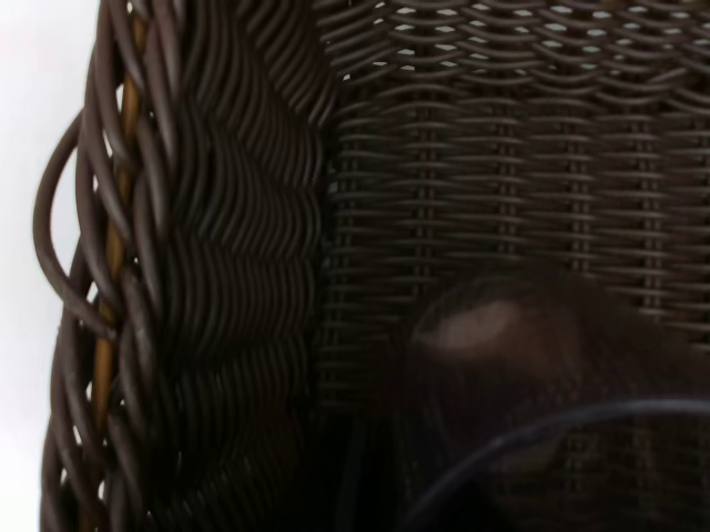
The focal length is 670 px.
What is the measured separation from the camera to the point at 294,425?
0.604 ft

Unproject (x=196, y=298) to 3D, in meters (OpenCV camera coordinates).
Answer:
(-0.030, 0.007, 0.130)

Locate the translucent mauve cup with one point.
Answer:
(498,356)

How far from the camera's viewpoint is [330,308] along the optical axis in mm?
195

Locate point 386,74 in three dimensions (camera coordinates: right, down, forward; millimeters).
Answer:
(9, -56, 200)

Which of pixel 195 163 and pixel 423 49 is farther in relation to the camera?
pixel 423 49

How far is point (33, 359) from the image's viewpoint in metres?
0.198

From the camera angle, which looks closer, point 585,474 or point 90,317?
point 90,317

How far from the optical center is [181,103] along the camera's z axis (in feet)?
0.401

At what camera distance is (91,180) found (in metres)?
0.108

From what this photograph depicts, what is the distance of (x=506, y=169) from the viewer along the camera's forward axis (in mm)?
200

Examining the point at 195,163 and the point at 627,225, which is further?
the point at 627,225

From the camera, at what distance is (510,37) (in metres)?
0.190

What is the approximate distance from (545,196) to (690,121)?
0.164 feet

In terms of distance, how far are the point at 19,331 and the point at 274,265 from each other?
8.4cm

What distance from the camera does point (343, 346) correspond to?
194 mm

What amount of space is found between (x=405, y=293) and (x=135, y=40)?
0.108 metres

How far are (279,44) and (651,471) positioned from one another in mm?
154
